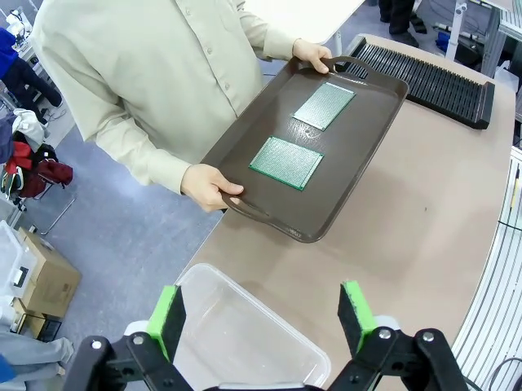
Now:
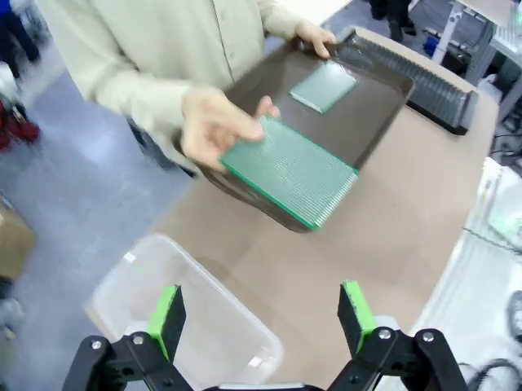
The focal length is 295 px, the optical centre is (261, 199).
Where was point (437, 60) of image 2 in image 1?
[450, 55]
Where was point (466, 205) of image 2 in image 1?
[496, 199]
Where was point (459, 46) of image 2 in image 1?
[471, 36]
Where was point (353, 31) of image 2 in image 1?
[363, 39]
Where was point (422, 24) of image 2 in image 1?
[431, 20]
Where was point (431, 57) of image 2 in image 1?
[445, 53]
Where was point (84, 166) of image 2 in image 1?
[120, 202]
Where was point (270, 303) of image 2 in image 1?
[314, 319]
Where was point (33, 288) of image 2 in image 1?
[80, 324]
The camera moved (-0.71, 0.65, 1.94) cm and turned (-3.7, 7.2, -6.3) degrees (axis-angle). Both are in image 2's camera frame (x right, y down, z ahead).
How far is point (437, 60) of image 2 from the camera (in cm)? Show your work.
Match in image 1: (450, 55)
Lens distortion: too large to triangulate
Estimated depth ≈ 149.2 cm
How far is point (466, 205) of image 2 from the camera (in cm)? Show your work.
Match in image 1: (496, 199)
Lens distortion: too large to triangulate
Estimated depth ≈ 60.2 cm
